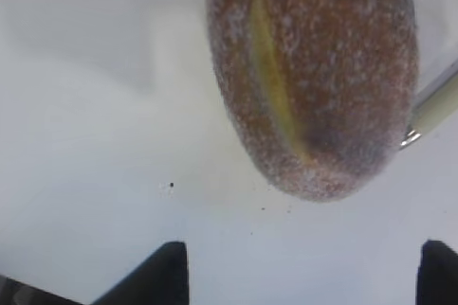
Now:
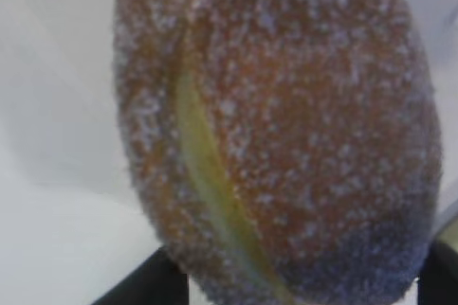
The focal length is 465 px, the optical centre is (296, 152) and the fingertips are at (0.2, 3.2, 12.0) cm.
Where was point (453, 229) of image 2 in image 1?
[417, 115]
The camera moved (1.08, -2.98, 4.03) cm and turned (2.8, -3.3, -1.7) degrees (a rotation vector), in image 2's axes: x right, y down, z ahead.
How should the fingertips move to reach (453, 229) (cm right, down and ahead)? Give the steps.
In image 1: (417, 115)
Lens distortion: small
Corrected for the turn = (417, 115) rotated by (-2.8, 3.3, 1.7) degrees = (446, 141)
Disparity in y = 141 - 229 = -88 px
Pixels from centre = 141 - 152 = -11 px
Depth = (focal length * move down - pixels from centre * move ahead) / disparity = (465 * (-2.98) - (-11) * 4.03) / (-88) = (-1385.7 - (-44.33)) / (-88) = -1341.37 / (-88) = 15.2 cm
Right of the camera = (x - centre x) * depth / focal length = (453 - 296) * 15.2 / 465 = 5.1 cm
Down from the camera = (y - centre y) * depth / focal length = (229 - 152) * 15.2 / 465 = 2.5 cm
From the fingertips = (right, down, depth) - fingertips = (5.1, 2.5, 15.2) - (0.2, 3.2, 12.0) = (4.9, -0.7, 3.2) cm
Would the fingertips close on that exact spot? no
